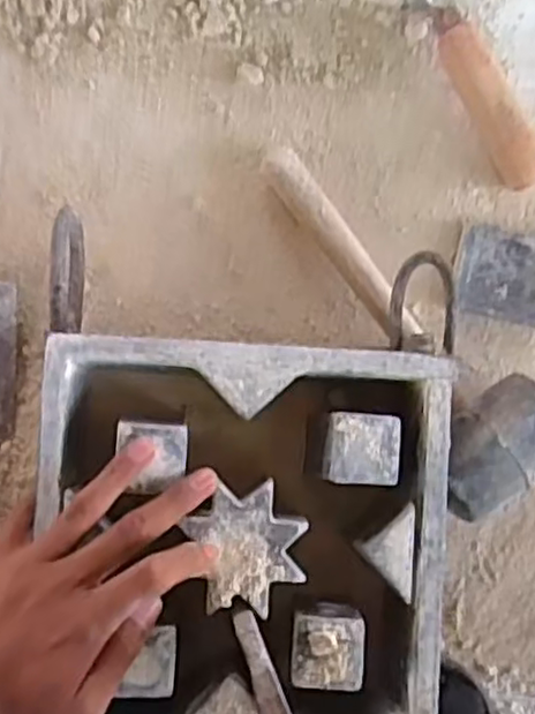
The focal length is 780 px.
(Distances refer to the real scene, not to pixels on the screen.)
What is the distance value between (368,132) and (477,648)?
1.291 feet

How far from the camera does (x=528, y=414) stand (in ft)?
1.65

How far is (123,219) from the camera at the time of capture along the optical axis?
1.902 feet

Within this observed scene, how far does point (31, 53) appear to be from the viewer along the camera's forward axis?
1.921 feet

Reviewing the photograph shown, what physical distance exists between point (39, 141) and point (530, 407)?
1.300 ft

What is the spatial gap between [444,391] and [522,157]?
0.22 meters

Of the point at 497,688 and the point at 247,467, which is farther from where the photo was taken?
the point at 497,688

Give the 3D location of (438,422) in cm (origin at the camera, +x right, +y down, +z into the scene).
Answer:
(9.6, 3.8, 43.5)

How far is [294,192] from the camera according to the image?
55.9 centimetres

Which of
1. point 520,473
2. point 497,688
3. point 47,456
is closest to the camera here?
point 47,456

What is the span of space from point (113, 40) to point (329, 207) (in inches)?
8.02

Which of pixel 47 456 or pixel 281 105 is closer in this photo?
pixel 47 456

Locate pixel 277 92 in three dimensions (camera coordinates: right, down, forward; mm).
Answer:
(7, -195, 594)

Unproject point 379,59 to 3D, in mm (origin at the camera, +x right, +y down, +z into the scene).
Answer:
(85, -222, 603)

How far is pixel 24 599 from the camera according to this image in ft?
1.28

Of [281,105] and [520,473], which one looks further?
[281,105]

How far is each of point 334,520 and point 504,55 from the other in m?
0.38

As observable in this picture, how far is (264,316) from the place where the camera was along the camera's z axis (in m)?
0.57

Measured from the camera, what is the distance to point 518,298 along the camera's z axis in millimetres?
576

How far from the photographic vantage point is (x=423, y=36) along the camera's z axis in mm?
603

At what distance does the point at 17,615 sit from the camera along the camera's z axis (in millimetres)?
386

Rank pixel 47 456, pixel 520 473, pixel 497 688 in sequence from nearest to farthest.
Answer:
pixel 47 456 → pixel 520 473 → pixel 497 688

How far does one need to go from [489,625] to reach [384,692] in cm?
12.1
